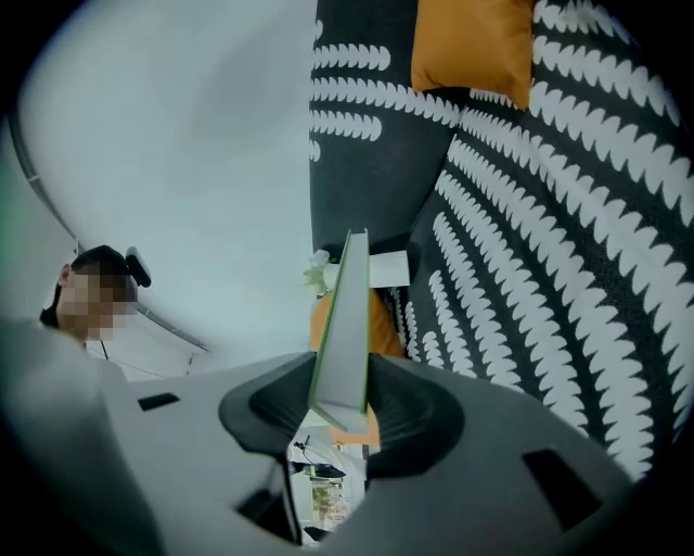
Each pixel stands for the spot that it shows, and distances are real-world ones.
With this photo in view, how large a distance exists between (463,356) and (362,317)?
0.210 meters

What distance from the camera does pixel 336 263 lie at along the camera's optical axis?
52.7 cm

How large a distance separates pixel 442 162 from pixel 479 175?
0.387 feet

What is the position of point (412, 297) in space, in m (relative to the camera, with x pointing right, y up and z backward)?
(0.173, -0.058, -0.402)

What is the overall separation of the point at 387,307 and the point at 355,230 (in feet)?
0.897

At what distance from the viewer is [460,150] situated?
0.755 ft

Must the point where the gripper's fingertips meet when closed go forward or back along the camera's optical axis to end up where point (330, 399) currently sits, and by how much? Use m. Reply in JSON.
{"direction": "back", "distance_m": 0.028}

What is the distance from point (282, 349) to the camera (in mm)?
1867

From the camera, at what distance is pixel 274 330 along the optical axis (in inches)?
53.01

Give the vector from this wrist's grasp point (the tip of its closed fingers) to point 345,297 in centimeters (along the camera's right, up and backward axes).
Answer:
(0.7, 3.5, -2.8)

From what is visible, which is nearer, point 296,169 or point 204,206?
point 296,169

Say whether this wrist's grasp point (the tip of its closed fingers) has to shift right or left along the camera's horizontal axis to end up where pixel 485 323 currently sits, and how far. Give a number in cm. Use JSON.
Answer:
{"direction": "right", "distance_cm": 19.7}

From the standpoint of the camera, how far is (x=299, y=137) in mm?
330

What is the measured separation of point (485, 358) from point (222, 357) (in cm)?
312.7

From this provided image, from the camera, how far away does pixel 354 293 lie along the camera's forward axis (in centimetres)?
13.6

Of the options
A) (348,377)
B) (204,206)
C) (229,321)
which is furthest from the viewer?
(229,321)

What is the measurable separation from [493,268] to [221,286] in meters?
1.145

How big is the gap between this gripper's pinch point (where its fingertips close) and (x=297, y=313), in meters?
1.047

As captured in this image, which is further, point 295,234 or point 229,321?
point 229,321

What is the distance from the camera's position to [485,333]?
0.576ft

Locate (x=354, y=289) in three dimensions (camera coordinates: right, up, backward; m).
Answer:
(0.007, -0.013, -0.139)

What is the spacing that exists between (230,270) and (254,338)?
1129 mm

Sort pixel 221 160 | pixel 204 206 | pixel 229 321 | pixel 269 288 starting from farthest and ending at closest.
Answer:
1. pixel 229 321
2. pixel 269 288
3. pixel 204 206
4. pixel 221 160

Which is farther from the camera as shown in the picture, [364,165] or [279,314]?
[279,314]

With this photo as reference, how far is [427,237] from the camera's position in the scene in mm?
354

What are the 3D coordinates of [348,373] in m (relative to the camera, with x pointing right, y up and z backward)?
(0.002, -0.059, -0.090)

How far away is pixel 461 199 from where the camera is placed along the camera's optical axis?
24.8 centimetres
